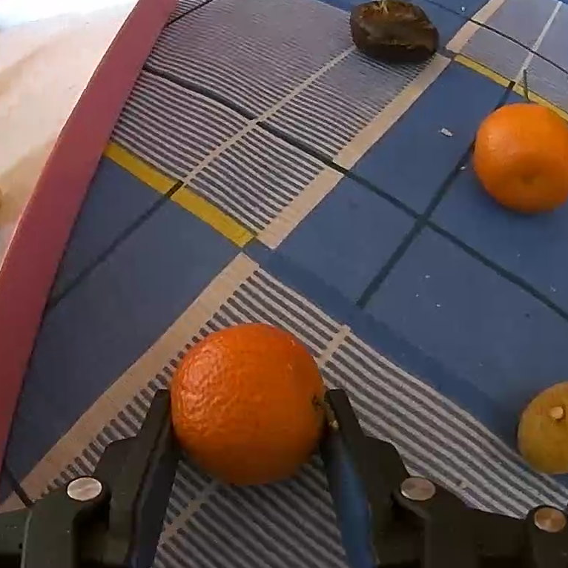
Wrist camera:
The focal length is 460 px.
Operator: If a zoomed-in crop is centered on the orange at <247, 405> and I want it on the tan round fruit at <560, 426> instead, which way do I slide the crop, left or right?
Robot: Right
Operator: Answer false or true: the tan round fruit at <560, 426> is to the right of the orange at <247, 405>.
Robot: True
